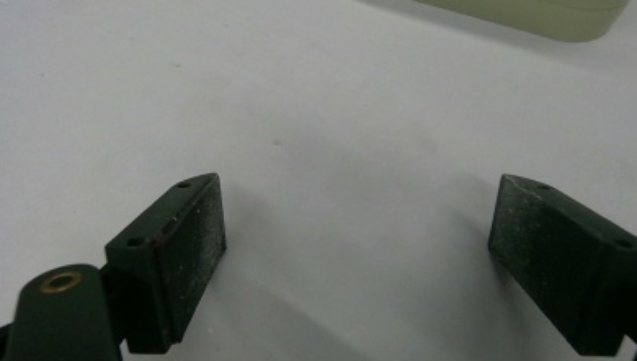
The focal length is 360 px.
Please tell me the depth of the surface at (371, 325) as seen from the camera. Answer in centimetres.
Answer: 9.1 centimetres
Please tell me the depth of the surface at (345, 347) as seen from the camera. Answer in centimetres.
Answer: 8.9 centimetres
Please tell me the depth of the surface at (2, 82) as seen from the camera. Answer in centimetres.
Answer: 13.3 centimetres
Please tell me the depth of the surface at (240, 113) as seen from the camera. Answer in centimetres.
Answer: 12.5 centimetres
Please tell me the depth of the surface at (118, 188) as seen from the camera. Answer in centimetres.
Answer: 11.2 centimetres
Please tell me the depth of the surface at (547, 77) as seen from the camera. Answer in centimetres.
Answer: 13.0 centimetres
